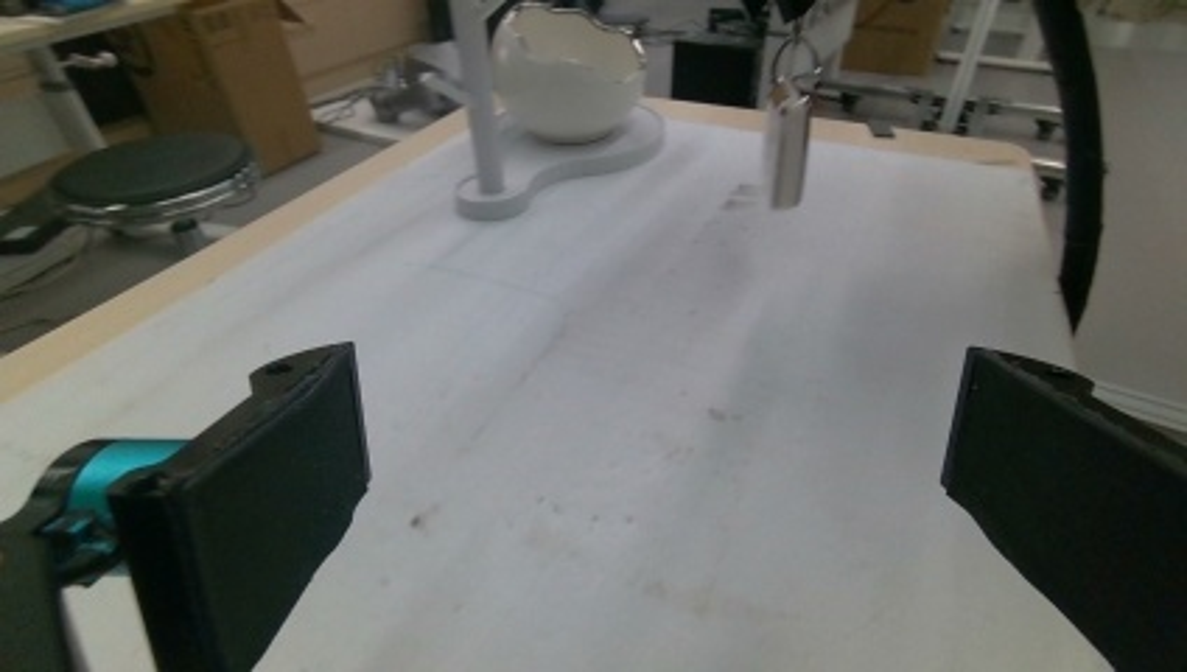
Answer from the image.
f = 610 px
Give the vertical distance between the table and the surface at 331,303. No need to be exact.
0.00 m
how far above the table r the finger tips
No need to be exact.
0.14 m
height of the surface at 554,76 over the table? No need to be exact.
0.08 m
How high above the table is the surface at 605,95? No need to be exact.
0.06 m
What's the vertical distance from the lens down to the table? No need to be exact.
0.22 m
